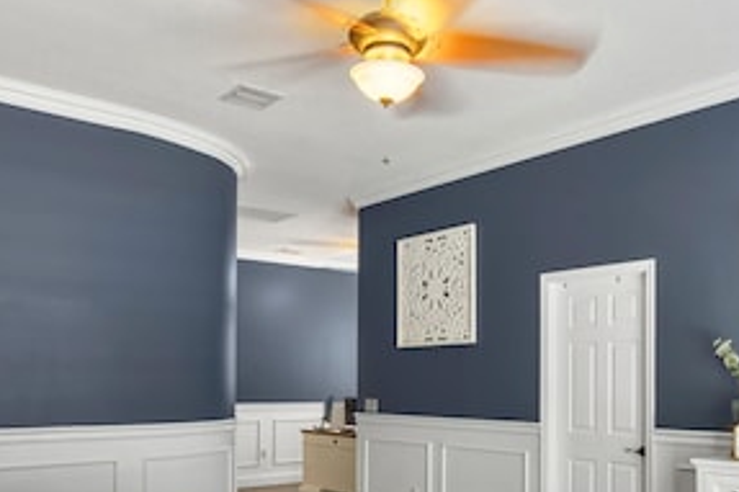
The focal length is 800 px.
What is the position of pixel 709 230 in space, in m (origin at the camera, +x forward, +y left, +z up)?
(4.28, -1.89, 0.09)

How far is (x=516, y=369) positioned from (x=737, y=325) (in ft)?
5.47

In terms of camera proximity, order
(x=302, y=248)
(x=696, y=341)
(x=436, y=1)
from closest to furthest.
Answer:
(x=436, y=1), (x=696, y=341), (x=302, y=248)

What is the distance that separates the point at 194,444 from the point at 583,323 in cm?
267

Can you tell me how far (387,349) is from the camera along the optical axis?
6.59 metres

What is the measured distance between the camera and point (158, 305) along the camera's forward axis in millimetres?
5354

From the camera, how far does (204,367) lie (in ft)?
18.2

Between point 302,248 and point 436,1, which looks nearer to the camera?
point 436,1

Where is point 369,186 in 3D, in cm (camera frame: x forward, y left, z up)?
(673, -3, 47)

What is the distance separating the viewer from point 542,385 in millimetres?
5113

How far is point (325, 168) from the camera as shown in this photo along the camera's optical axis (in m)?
6.29

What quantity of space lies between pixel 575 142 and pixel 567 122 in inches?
6.8

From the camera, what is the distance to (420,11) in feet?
11.7

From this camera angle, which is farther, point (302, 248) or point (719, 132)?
point (302, 248)

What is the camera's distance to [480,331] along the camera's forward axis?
568cm

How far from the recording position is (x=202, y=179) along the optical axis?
570cm

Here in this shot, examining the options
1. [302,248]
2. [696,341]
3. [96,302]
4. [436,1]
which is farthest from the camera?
[302,248]

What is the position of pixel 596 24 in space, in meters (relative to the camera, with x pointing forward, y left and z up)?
(3.67, -1.04, 1.00)

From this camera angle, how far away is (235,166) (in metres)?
6.11

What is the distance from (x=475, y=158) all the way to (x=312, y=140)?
3.81 feet

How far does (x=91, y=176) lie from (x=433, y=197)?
244cm

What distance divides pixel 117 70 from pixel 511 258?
2686 mm
